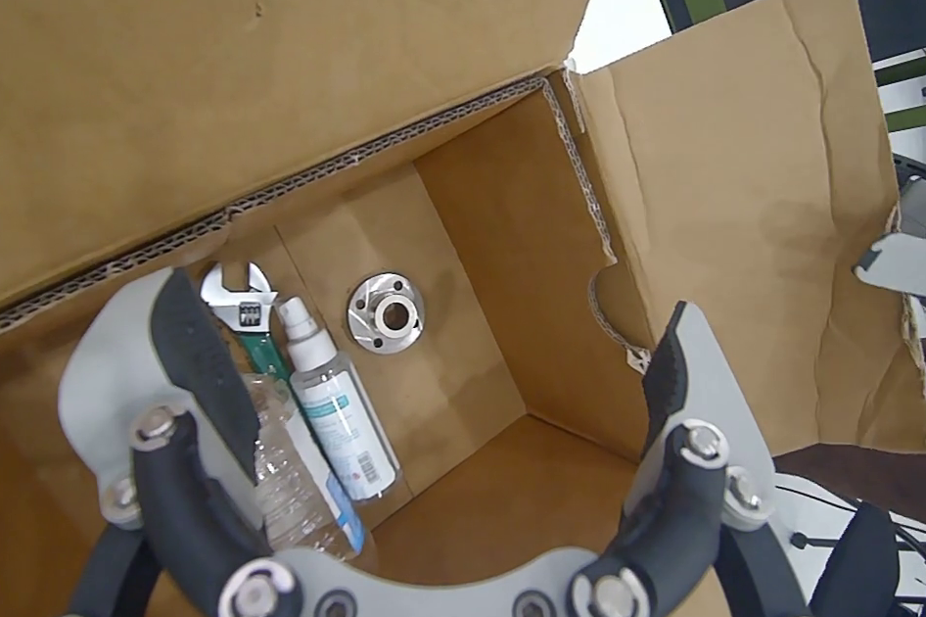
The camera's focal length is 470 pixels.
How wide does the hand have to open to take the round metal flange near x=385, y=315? The estimated width of the round metal flange near x=385, y=315 is 5.5 cm.
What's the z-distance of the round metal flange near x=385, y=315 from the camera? The distance from the camera to the round metal flange near x=385, y=315 is 31.7 cm.
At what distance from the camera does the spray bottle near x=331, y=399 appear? The distance from the camera to the spray bottle near x=331, y=399 is 28.2 cm.
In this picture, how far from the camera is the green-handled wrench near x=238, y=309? The camera sees the green-handled wrench near x=238, y=309 at a depth of 27.4 cm.
